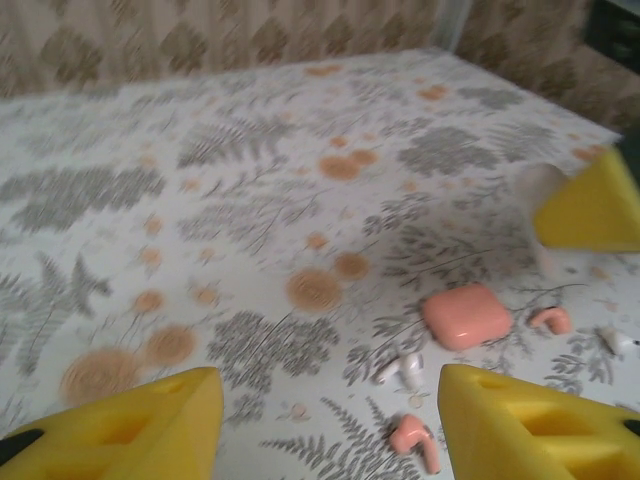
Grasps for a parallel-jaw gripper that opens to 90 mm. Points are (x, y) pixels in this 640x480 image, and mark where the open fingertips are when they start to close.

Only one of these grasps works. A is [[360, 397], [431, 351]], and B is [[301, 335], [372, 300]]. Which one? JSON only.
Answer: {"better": "A", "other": "misses"}

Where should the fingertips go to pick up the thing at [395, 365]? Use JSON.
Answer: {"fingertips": [[362, 392], [430, 355]]}

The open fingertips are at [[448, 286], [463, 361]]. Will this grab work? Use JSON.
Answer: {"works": true}

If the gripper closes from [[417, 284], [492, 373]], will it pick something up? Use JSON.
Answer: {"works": true}

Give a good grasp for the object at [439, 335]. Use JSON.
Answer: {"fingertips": [[437, 288], [491, 359]]}

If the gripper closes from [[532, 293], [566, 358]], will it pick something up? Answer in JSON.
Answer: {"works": true}

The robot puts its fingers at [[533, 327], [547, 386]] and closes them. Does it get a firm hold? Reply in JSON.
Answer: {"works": false, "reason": "misses"}

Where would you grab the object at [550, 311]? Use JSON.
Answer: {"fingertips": [[535, 294], [566, 357]]}

